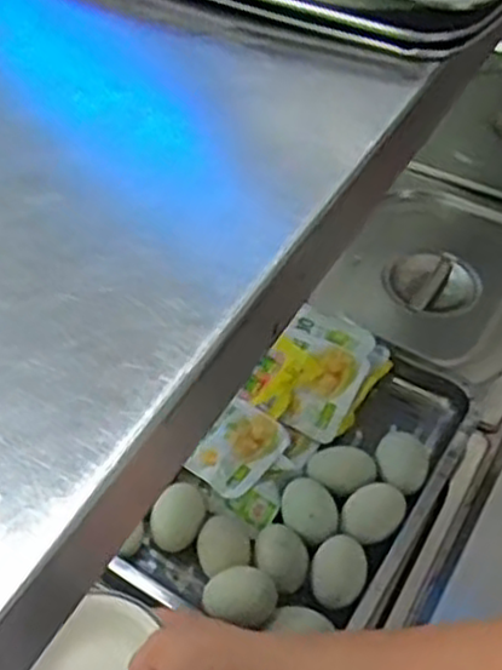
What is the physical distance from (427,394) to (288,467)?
0.563 ft

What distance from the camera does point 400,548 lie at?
722 millimetres

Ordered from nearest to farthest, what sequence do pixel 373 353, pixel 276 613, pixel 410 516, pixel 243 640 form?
pixel 243 640
pixel 276 613
pixel 410 516
pixel 373 353

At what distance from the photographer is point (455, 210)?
1041 millimetres

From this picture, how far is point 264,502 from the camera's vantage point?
2.403 ft

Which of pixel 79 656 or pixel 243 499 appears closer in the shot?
pixel 79 656

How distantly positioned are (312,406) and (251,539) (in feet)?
0.437

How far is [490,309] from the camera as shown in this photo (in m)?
0.979

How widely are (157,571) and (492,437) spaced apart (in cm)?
34.7

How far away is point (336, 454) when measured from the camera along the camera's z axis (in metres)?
0.764

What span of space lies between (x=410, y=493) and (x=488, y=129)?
0.628 meters

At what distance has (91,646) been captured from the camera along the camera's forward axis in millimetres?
585

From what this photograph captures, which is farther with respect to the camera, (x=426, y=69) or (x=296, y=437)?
(x=296, y=437)

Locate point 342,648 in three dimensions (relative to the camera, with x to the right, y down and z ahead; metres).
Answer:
(0.053, 0.183, 0.499)

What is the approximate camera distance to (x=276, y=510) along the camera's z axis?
735mm

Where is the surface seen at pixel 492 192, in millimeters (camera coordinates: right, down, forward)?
(290, -172, 1072)

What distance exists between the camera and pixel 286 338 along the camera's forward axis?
0.804 meters

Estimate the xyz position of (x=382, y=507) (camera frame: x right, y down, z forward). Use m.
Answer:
(0.111, 0.147, 0.738)

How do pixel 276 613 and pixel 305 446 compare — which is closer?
pixel 276 613

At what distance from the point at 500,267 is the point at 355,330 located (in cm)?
27.4

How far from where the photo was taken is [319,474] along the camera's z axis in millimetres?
763

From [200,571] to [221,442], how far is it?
0.111m

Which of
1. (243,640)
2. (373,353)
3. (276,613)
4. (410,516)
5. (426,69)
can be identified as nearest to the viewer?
(426,69)
